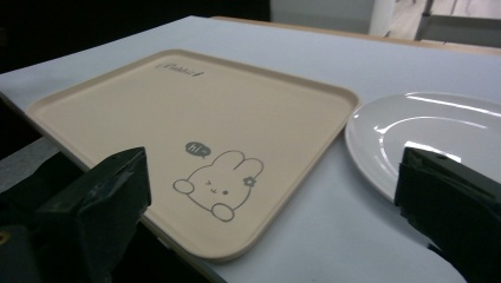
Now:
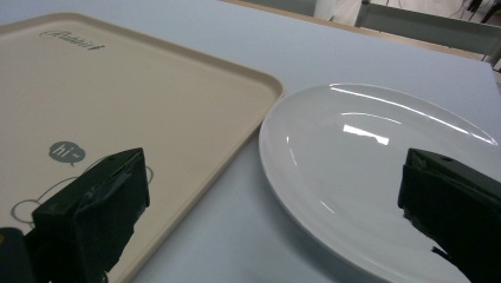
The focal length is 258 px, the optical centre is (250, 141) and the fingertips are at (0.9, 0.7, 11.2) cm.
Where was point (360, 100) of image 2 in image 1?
[435, 106]
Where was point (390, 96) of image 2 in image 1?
[466, 101]
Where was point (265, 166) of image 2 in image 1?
[353, 157]
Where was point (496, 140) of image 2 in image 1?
out of view
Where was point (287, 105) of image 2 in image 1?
[366, 112]
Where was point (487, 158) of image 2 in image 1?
out of view
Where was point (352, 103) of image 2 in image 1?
[427, 108]
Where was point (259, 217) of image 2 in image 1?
[352, 197]
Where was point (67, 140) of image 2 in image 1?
[196, 141]
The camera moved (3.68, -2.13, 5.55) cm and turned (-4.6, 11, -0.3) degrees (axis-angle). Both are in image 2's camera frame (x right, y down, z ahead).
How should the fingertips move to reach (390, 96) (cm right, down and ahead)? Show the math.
Match in image 1: (466, 101)
Lens distortion: small
Corrected for the turn = (466, 101) rotated by (4.6, -11, 0.3) degrees = (395, 87)
Parallax in y = 87 - 96 = -9 px, too small to triangulate
Depth by eye ≈ 27.3 cm
Right of the camera ≈ 15.0 cm
Down from the camera ≈ -4.8 cm
Offset = (right, down, depth) - fingertips = (15.0, -4.8, 27.3) - (0.9, 0.7, 11.2) = (14.1, -5.5, 16.1) cm
Between the fingers? no
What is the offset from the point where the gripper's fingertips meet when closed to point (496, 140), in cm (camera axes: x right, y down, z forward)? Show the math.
Match in image 1: out of view, so can't triangulate
Depth by eye ≈ 24.9 cm
Right of the camera ≈ 24.1 cm
Down from the camera ≈ 0.0 cm
Offset = (right, down, depth) - fingertips = (24.1, 0.0, 24.9) - (0.9, 0.7, 11.2) = (23.2, -0.7, 13.7) cm
Between the fingers? no
